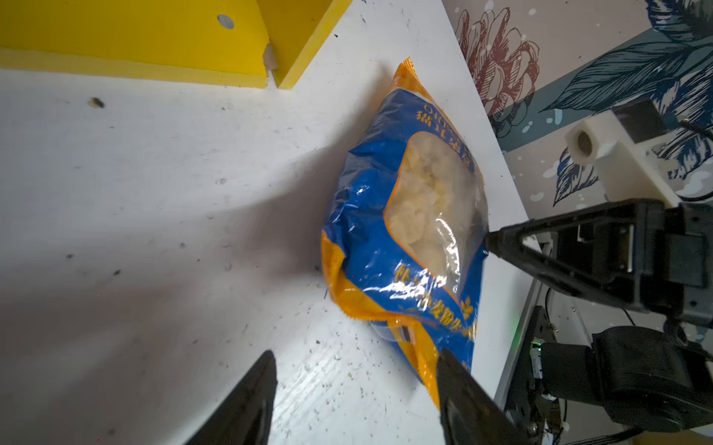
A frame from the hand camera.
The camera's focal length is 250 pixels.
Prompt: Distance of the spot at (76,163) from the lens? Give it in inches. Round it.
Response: Approximately 4 in

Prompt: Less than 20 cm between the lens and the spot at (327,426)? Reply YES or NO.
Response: YES

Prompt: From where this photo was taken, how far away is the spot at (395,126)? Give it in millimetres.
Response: Approximately 198 mm

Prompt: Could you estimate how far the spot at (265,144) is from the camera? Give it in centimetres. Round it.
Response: Approximately 17 cm

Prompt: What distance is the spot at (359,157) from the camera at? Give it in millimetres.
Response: Approximately 173 mm

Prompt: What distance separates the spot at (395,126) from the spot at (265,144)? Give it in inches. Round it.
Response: Approximately 4 in

